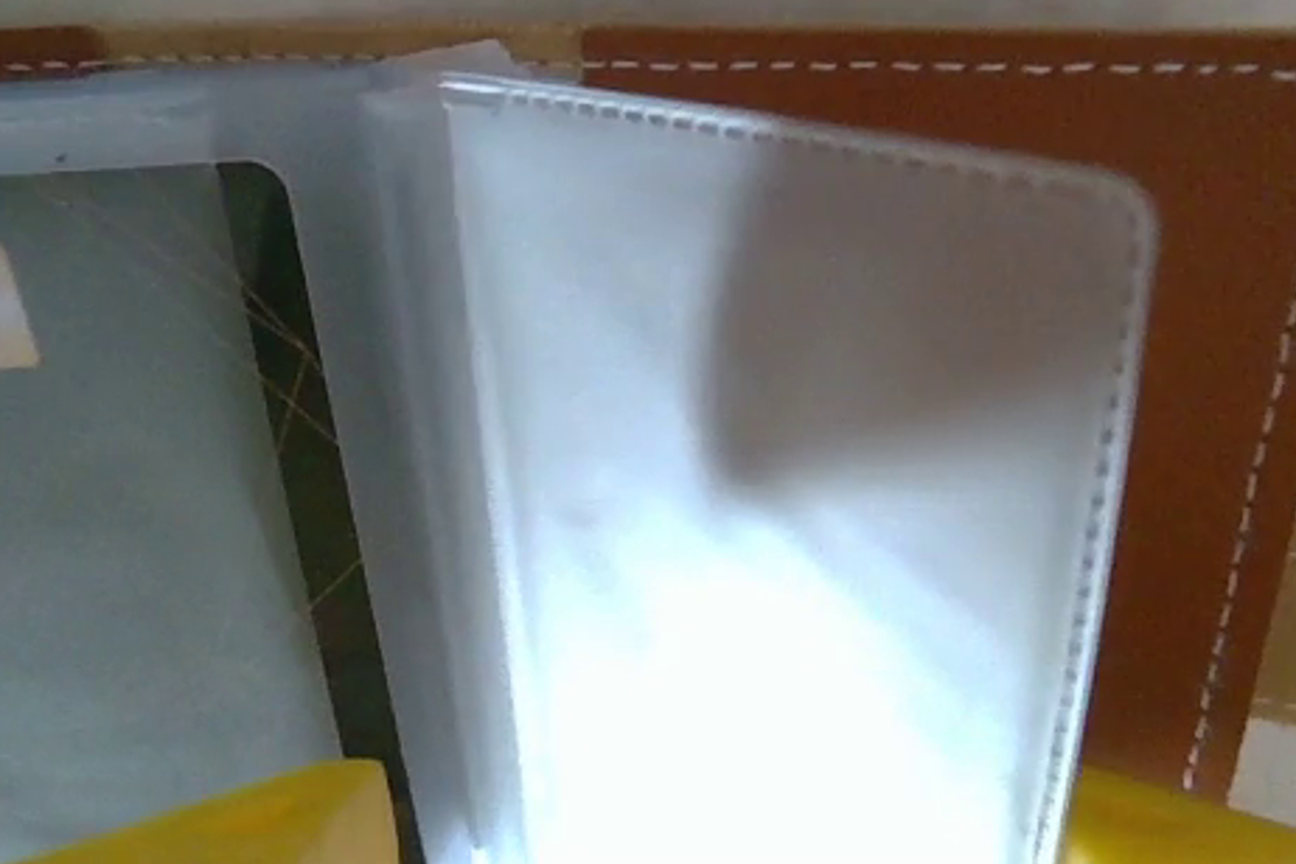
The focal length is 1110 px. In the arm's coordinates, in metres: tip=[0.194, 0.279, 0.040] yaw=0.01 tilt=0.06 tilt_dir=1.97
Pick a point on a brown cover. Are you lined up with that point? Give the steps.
Brown cover: at (1255, 136)
Going straight down, the gripper lands at: (684, 750)
Offset right in the image ≈ 0.047 m
Offset up in the image ≈ 0.053 m
Image right, in the arm's axes = (cos(yaw), sin(yaw)) = (cos(0.01), sin(0.01)) = (1.000, 0.010)
Image up, in the arm's axes = (-sin(yaw), cos(yaw)) = (-0.010, 1.000)
Move = offset right × image right + offset up × image up = 0.047 × (1.000, 0.010) + 0.053 × (-0.010, 1.000) = (0.046, 0.053) m
New position = tip + move = (0.194, 0.279) + (0.046, 0.053) = (0.240, 0.332) m
Distance to move = √(0.046² + 0.053²) = 0.070 m
Lined up (within 0.02 m)? 0.070 ≥ 0.02, so no
